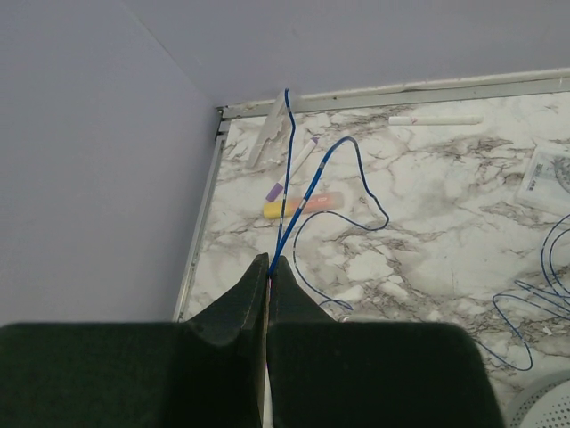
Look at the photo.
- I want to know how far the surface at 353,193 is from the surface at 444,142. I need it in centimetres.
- 14.4 cm
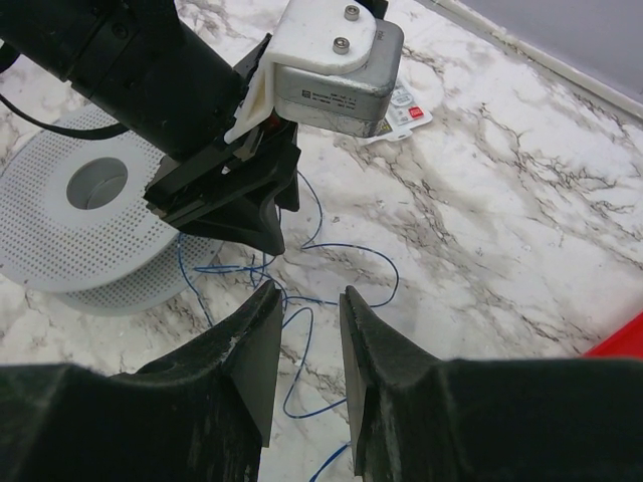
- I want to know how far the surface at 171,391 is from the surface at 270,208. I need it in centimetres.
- 19.3 cm
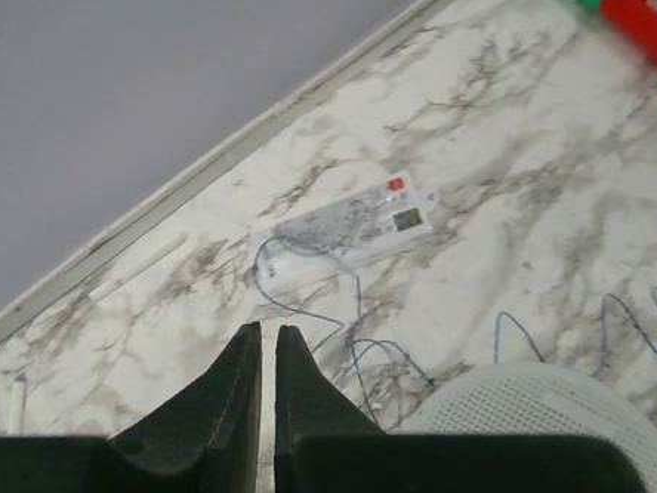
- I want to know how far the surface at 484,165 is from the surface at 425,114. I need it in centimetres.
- 8.7 cm
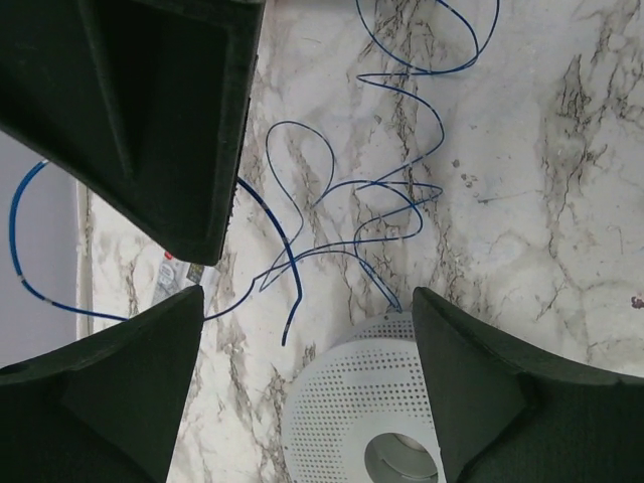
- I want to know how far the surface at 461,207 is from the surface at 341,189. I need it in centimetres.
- 10.2 cm
